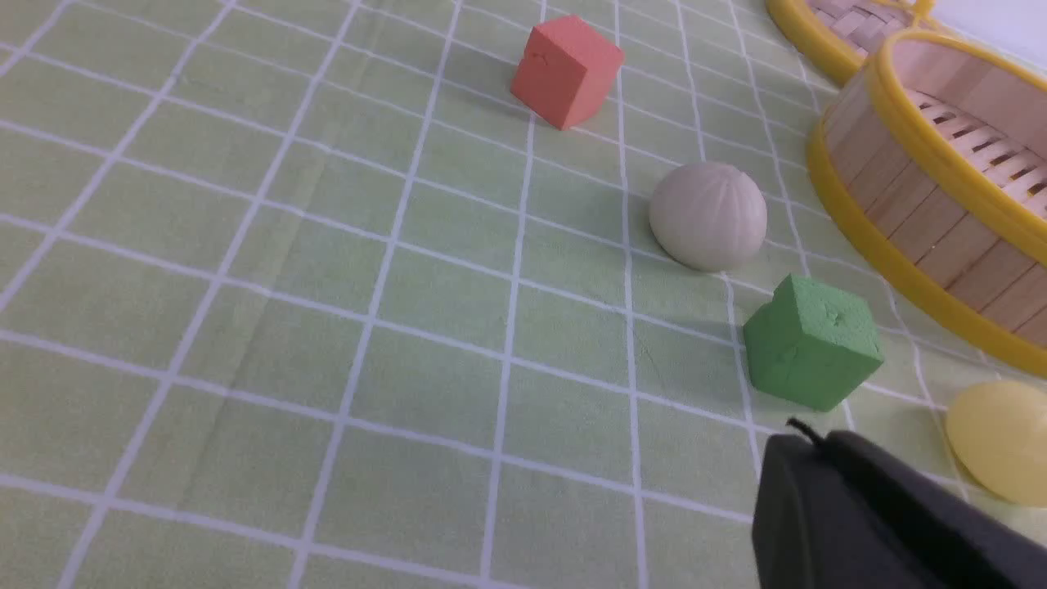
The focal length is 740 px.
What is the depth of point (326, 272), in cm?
25.2
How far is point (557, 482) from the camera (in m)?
0.230
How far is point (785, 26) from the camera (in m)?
0.555
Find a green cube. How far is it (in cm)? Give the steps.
Location: (812, 340)
Opposite edges: (747, 321), (878, 367)
Apparent span = sqrt((878 - 747)^2 + (367 - 321)^2) = 139 px
True span ≈ 5.2 cm
Distance from the camera = focal length * true span / apparent span = 740 * 5.2 / 139 = 27.7 cm
